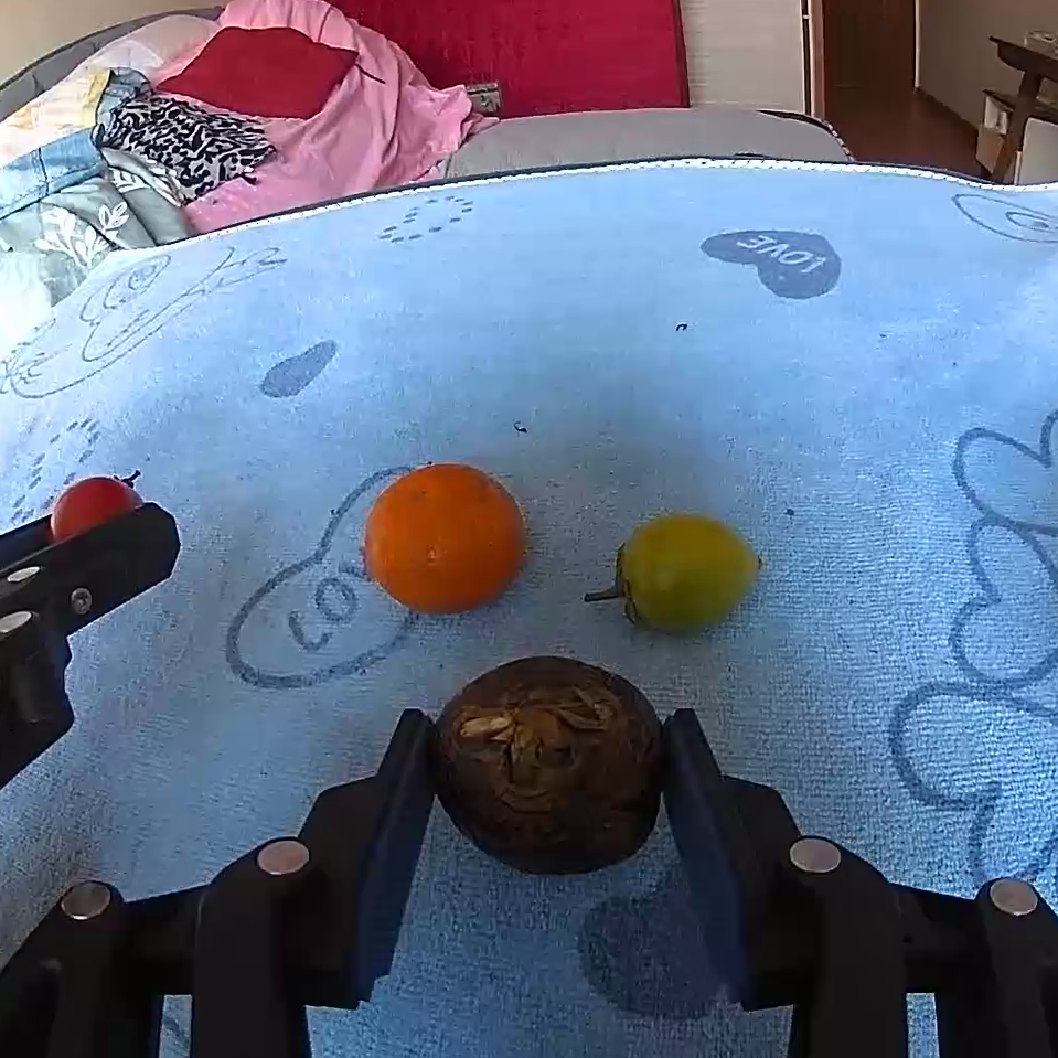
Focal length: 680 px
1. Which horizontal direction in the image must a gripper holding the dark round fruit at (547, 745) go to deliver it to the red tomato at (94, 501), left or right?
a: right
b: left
b
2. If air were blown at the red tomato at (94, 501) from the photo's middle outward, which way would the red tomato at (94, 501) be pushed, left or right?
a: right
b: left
b
